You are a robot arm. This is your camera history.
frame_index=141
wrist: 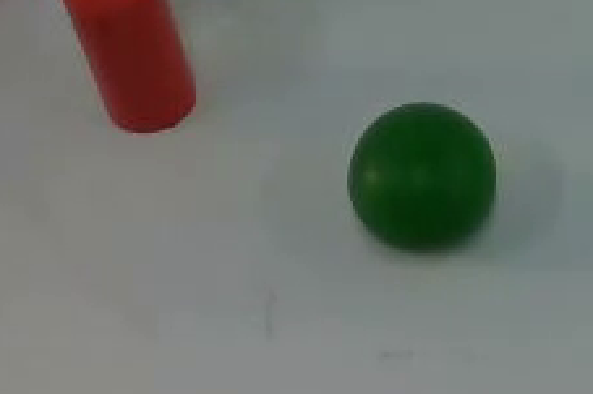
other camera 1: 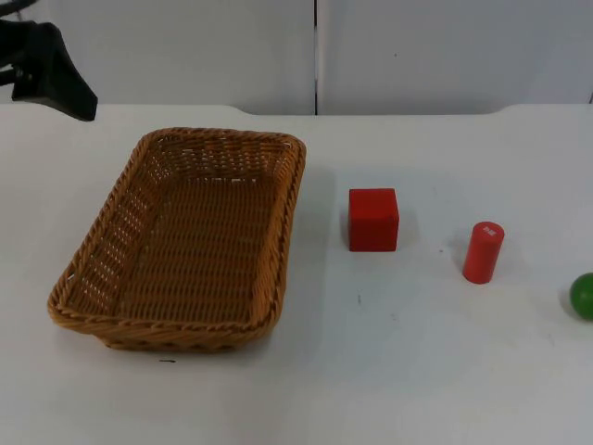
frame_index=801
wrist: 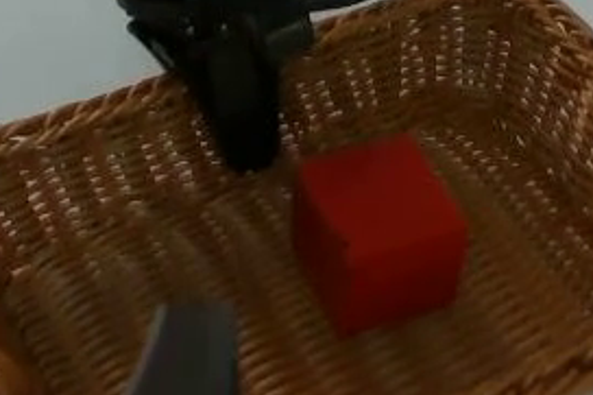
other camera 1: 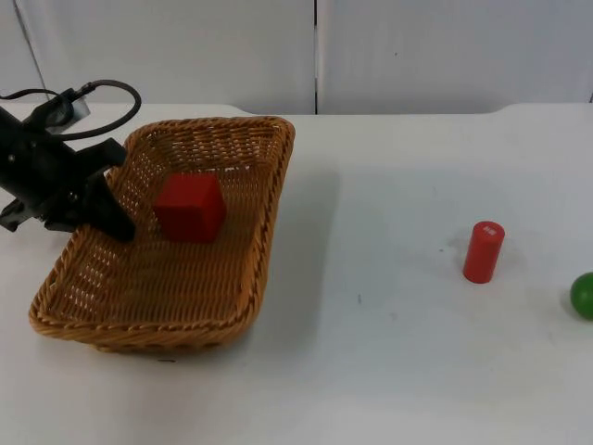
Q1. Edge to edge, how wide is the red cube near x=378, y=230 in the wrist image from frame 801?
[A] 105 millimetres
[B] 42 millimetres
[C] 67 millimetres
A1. [C]

